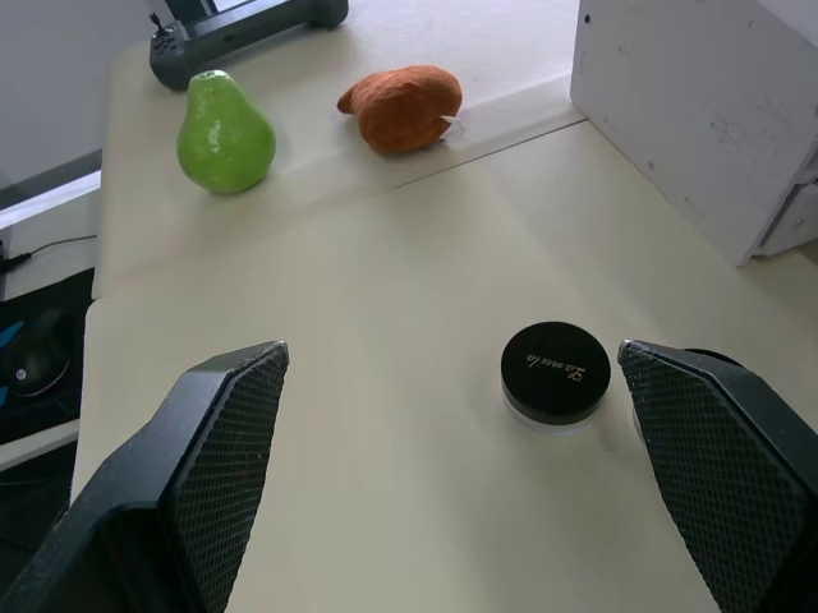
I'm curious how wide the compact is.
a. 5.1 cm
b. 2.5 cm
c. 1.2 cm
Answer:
a
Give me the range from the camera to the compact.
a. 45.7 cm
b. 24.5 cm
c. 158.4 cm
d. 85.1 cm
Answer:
b
